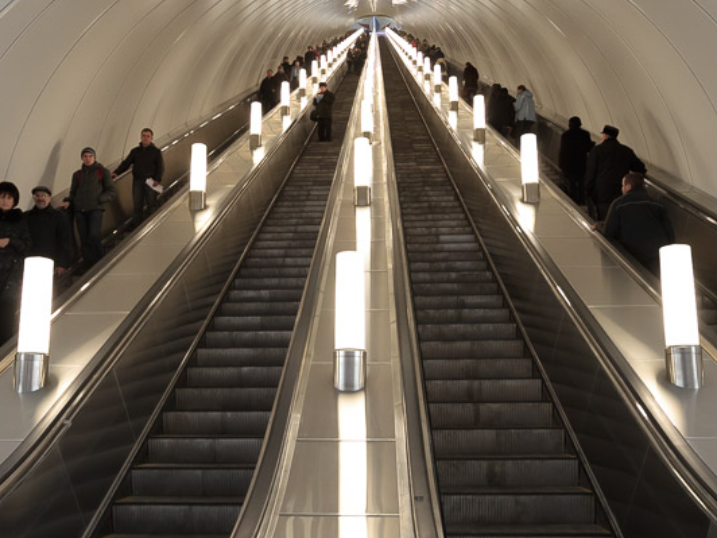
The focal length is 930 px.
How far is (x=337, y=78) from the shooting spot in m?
37.6

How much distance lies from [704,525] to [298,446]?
230cm

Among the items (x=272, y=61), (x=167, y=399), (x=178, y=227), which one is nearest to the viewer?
(x=167, y=399)

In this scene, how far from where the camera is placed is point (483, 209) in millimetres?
11736

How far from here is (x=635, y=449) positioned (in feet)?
16.5

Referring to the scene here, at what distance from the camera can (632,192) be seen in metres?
8.86

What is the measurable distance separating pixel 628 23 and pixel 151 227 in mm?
8027

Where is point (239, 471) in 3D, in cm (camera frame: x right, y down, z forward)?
(-79, 133, 602)

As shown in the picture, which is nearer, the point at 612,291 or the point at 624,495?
the point at 624,495

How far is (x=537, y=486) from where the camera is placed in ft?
19.6

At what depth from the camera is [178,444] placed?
6616 millimetres

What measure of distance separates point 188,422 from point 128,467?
39.2 inches

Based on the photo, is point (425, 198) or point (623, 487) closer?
point (623, 487)

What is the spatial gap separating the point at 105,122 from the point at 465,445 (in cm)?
1162

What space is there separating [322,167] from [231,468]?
41.6 feet

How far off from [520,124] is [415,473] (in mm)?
14715

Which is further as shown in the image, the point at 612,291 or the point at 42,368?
the point at 612,291

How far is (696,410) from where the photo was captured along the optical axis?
17.2ft

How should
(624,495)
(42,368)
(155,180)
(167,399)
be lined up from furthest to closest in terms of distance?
(155,180), (167,399), (42,368), (624,495)

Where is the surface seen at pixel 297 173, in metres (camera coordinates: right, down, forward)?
(-1.16, -1.78, 17.39)

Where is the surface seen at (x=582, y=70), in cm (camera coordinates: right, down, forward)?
(440, -388, 1842)

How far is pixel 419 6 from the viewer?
35.4 metres

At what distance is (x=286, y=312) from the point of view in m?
9.84
